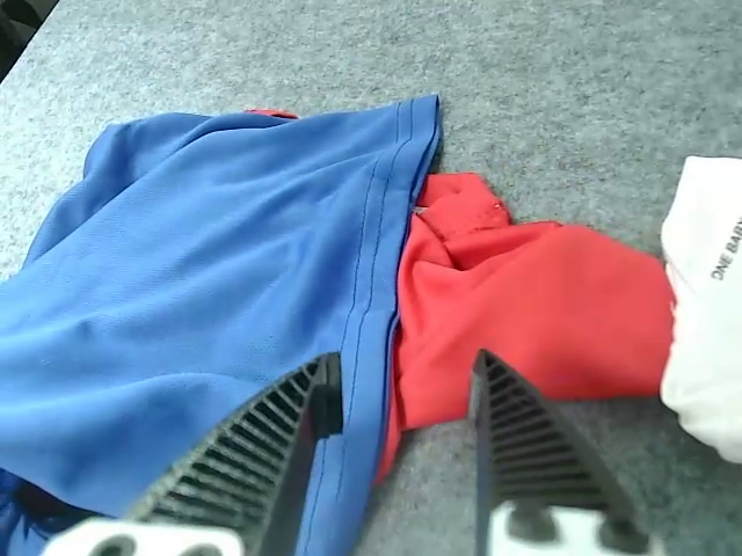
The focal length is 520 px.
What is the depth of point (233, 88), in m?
0.31
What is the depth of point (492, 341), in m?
0.17
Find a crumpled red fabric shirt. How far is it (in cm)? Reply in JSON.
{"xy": [533, 301], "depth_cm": 17.2}
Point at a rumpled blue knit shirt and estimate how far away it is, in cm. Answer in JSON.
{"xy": [198, 266], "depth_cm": 22.2}
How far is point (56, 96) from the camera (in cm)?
36.3
